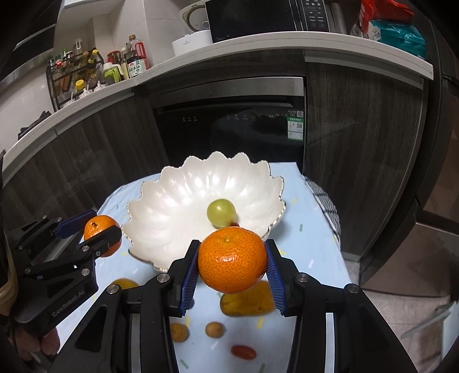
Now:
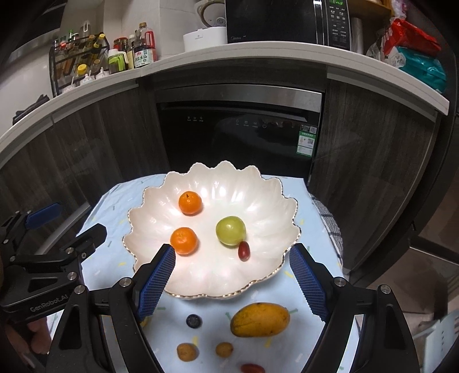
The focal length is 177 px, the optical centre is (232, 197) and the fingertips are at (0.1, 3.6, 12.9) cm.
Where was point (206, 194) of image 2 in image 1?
[200, 184]
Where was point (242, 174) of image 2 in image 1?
[233, 162]
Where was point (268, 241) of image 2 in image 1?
[258, 221]
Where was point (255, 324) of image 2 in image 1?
[243, 300]
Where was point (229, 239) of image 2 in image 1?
[218, 220]
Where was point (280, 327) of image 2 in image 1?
[268, 303]
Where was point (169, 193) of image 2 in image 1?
[165, 185]
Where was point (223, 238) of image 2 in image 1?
[213, 219]
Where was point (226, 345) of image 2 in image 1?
[216, 324]
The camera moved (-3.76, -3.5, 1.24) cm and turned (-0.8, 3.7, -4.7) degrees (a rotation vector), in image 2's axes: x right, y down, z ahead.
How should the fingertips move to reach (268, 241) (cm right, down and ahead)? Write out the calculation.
Match in image 1: (258, 221)
Lens distortion: small
With the camera's turn undone = (258, 221) rotated by (0.8, -3.7, 4.7) degrees = (244, 220)
Shift in x = 244 - 268 = -24 px
Pixels from centre = 244 - 232 = 12 px
Depth = (focal length * move right - pixels from centre * move ahead) / shift = (177 * (-3.76) - 12 * 1.24) / (-24) = (-665.52 - 14.88) / (-24) = -680.4 / (-24) = 28.3 cm
Right of the camera ~ 6.0 cm
Down from the camera ~ 7.2 cm
From the fingertips = (right, down, depth) - fingertips = (6.0, 7.2, 28.3) - (0.1, 3.6, 12.9) = (5.9, 3.6, 15.4) cm
Would the fingertips close on that exact spot? no
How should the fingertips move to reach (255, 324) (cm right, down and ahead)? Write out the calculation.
Match in image 1: (243, 300)
Lens distortion: too large to triangulate
Depth by eye ~ 17.2 cm
Right of the camera ~ 2.8 cm
Down from the camera ~ 15.2 cm
From the fingertips = (right, down, depth) - fingertips = (2.8, 15.2, 17.2) - (0.1, 3.6, 12.9) = (2.7, 11.6, 4.3) cm
Would the fingertips close on that exact spot? no
